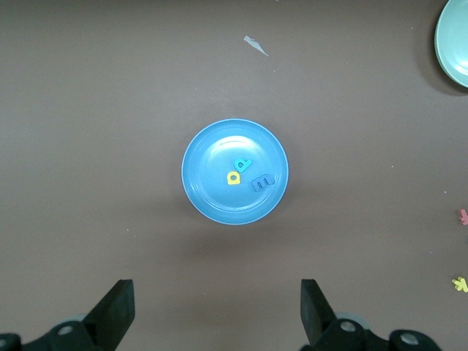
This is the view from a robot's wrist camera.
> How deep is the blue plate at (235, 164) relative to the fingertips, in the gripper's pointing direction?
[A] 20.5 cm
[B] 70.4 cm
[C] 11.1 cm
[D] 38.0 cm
[D] 38.0 cm
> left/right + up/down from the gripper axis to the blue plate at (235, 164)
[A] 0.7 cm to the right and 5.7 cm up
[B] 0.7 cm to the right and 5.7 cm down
[A] 0.7 cm to the right and 5.7 cm up
